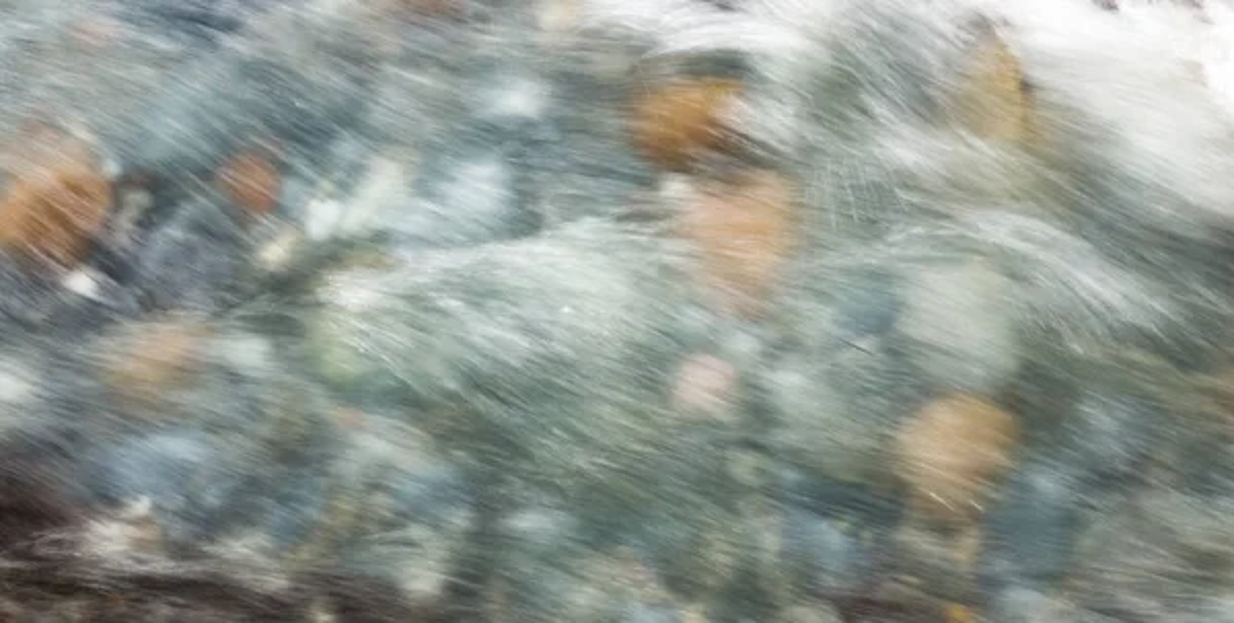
- What does the pebble at x=1031, y=529 measure lengthwise, in centimeters?
= 8.5
- Width across the pebble at x=1031, y=529, please. [centimeters]
= 5.5
- Judging by the image, how wide do you think the orange rock at x=741, y=237 is, in centimeters?
= 7.0
